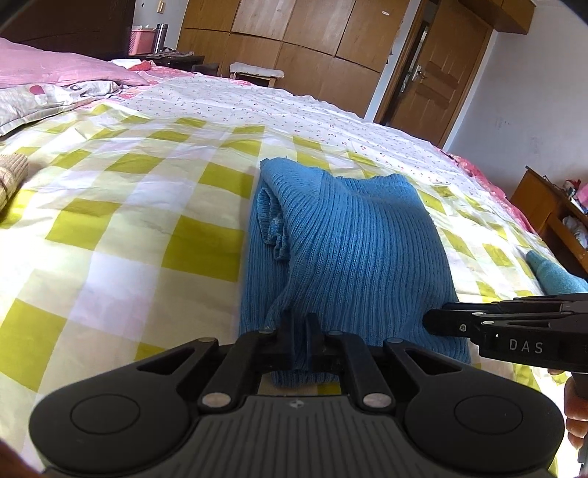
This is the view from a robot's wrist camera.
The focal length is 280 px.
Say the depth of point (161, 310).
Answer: Looks like 16.1 cm.
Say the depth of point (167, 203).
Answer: Looks like 22.0 cm.
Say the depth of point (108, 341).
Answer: Looks like 13.4 cm.
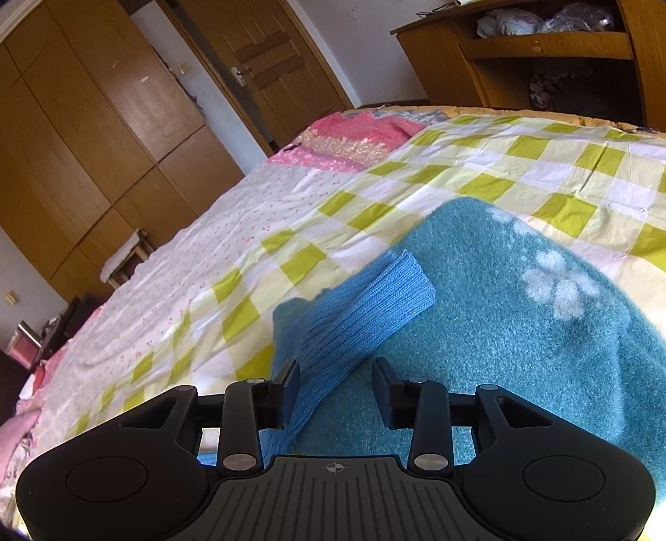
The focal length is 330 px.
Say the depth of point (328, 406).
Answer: Looks like 16.7 cm.
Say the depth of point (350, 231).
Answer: Looks like 44.2 cm.
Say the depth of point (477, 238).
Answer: Looks like 20.6 cm.
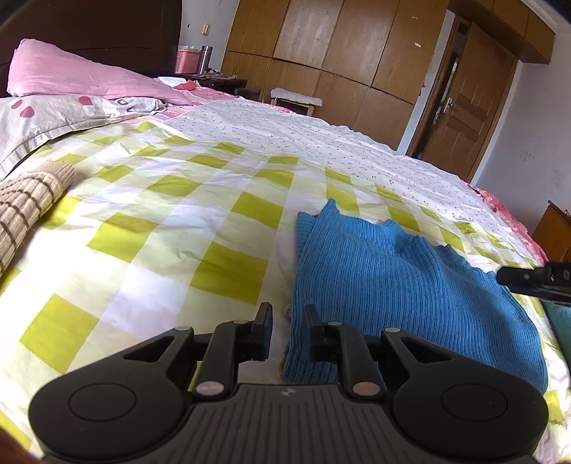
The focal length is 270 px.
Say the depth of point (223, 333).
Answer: Looks like 9.0 cm.
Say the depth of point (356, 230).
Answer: Looks like 31.4 cm.
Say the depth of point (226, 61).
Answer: Looks like 189.6 cm.
